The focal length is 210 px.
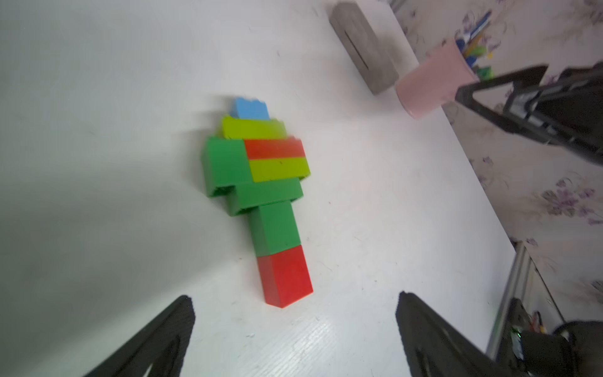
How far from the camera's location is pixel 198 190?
0.620 ft

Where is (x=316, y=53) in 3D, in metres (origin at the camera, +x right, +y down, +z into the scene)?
(0.030, -0.202, 0.346)

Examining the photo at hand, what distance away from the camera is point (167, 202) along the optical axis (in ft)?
0.571

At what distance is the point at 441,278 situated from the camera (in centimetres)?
33.9

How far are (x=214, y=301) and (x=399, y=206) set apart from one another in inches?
11.36

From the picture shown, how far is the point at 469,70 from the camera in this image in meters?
0.360

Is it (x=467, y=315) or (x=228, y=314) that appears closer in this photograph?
(x=228, y=314)

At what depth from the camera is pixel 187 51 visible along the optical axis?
0.225 m

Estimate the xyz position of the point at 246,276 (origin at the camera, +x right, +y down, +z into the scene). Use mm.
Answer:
(-46, 76, 189)

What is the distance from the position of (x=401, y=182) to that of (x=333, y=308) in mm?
234

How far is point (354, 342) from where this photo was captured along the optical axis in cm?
22.4

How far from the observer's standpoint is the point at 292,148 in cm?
21.7

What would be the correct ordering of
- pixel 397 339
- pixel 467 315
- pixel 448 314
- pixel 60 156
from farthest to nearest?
pixel 467 315, pixel 448 314, pixel 397 339, pixel 60 156

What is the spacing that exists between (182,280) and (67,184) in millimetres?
100

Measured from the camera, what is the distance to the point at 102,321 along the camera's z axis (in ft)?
0.444

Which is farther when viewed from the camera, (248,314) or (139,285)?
(248,314)

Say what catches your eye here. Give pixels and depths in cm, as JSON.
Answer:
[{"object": "grey block", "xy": [362, 49], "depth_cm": 37.4}, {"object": "pink cup", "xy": [430, 88], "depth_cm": 40.8}]

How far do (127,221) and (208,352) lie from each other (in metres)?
0.110
